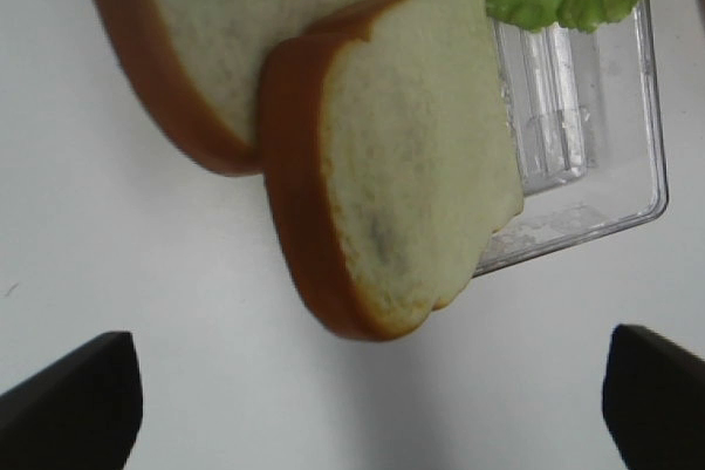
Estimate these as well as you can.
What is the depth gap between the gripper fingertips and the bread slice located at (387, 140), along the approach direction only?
about 5.9 cm
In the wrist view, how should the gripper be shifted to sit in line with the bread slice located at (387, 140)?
right by 0.5 cm, up by 3.5 cm
